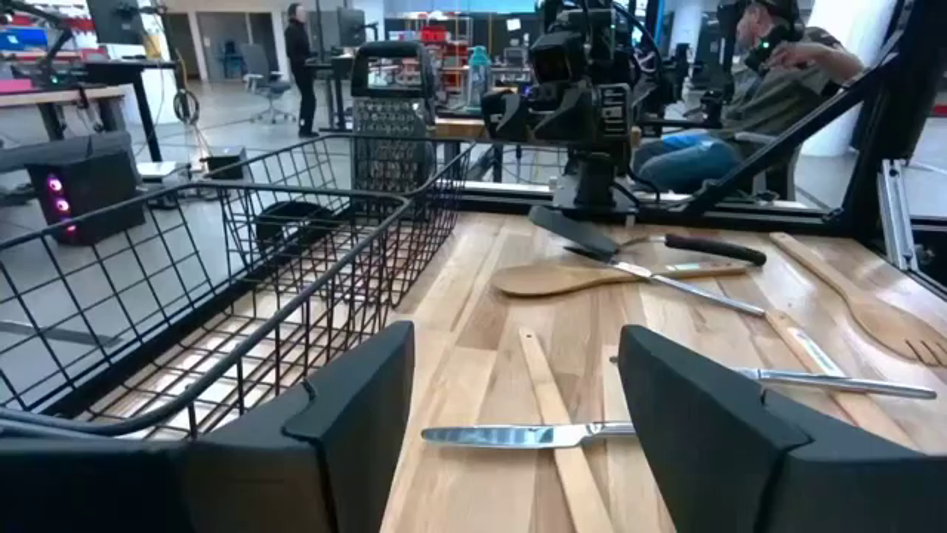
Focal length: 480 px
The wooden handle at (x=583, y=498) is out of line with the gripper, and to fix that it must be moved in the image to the left.
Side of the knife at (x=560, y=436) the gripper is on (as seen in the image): left
